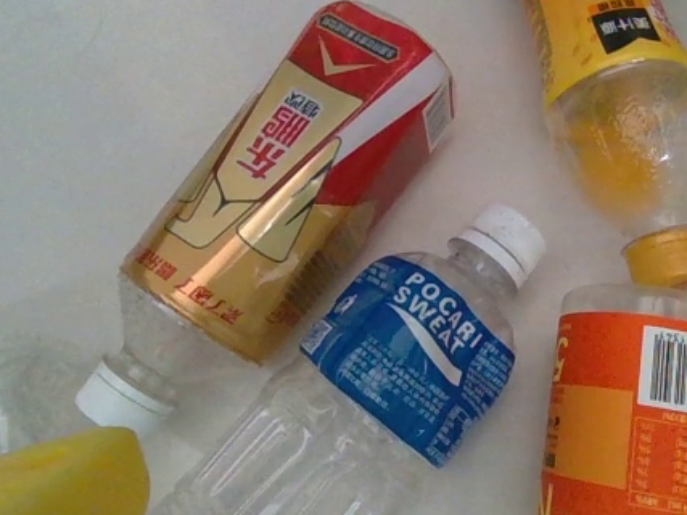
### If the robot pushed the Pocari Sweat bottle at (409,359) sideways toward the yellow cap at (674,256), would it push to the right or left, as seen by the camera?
right

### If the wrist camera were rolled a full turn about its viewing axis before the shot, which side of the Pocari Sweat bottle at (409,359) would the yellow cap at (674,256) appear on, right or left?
right

